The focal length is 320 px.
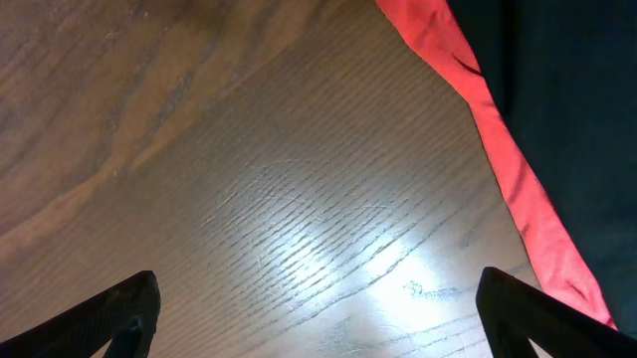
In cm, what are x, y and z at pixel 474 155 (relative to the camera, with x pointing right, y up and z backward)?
(10.3, 1.4, -20.8)

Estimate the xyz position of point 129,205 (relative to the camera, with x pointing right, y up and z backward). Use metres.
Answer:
(-0.126, -0.019, -0.217)

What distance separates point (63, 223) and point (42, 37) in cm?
11.9

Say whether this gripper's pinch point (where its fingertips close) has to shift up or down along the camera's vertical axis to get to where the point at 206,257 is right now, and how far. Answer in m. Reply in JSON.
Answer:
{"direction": "down", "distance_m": 0.022}

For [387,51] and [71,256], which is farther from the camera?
[71,256]

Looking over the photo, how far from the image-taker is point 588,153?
0.21m

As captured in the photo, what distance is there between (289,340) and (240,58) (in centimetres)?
21.2

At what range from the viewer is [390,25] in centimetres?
18.3

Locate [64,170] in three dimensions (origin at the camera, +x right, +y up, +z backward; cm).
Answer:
(-16.4, 0.5, -20.9)

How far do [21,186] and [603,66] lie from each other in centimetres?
37.3

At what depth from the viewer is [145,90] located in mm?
193

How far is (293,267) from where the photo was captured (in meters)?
0.23

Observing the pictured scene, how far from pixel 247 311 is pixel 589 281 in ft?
0.85

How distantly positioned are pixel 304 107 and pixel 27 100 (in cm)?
16.8

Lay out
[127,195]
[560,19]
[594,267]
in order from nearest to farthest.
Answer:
[560,19], [127,195], [594,267]

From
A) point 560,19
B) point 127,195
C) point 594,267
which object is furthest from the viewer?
point 594,267

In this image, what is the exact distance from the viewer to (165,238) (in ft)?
0.74

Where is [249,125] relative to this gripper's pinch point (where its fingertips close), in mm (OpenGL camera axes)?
(-41, 67, -106)

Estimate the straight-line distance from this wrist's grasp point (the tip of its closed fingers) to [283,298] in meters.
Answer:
0.16

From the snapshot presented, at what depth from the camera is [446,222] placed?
0.22 metres

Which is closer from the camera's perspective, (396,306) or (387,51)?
(387,51)

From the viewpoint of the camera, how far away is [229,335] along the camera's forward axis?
0.25m

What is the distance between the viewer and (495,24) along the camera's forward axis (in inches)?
7.18

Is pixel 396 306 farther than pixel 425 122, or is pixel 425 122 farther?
pixel 396 306

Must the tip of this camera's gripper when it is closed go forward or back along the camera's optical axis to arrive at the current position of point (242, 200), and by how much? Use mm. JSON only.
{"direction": "forward", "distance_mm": 122}

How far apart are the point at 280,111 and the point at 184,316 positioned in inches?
6.87

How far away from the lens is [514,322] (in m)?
0.08
